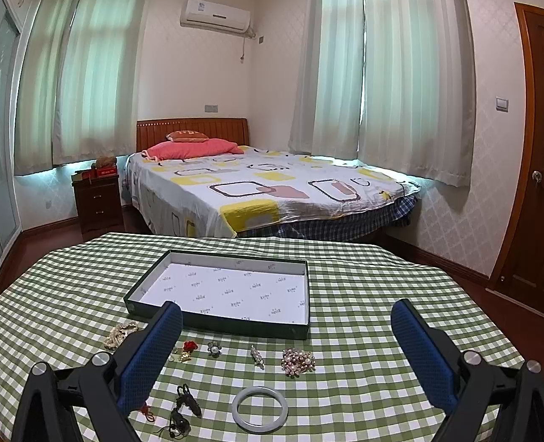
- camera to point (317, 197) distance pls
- 1.11 m
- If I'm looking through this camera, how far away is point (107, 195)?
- 1.99 m
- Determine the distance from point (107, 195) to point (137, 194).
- 0.44 m
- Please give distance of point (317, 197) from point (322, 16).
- 1.89 m
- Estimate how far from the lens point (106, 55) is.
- 1.76 m
